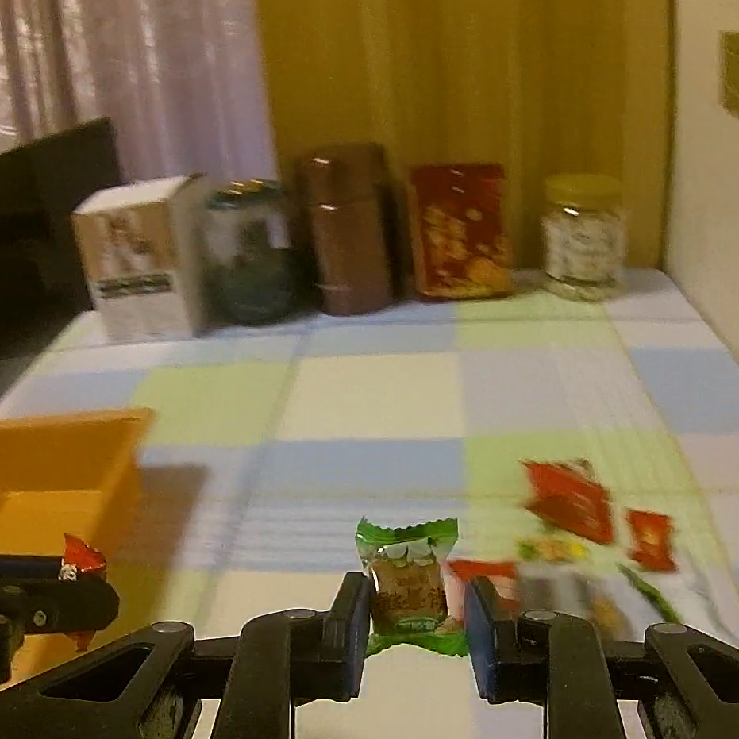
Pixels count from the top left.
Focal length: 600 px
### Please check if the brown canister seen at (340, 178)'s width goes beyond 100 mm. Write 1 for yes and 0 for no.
0

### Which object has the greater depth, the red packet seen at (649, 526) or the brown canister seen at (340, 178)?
The brown canister.

